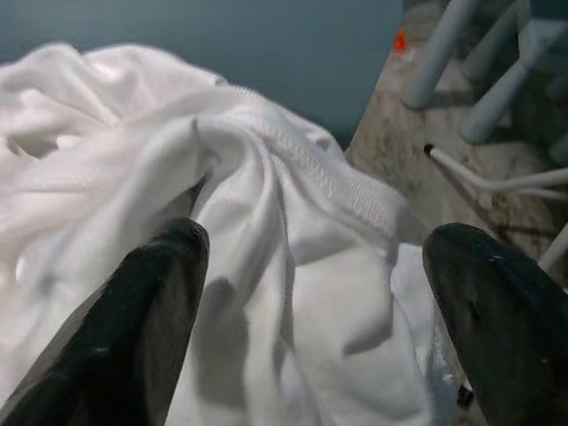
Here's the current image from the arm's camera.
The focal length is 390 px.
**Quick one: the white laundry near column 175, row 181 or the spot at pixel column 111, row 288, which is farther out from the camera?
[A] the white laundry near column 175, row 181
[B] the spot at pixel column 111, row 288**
[A]

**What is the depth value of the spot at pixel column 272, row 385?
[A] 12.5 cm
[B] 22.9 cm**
[A]

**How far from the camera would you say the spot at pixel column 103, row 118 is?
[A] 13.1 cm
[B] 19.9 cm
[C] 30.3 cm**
[B]

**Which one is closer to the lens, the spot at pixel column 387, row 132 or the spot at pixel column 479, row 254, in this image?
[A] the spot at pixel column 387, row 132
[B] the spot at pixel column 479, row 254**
[B]

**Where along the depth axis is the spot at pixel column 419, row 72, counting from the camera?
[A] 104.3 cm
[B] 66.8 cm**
[A]

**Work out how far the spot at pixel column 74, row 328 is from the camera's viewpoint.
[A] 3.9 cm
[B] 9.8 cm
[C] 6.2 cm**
[C]

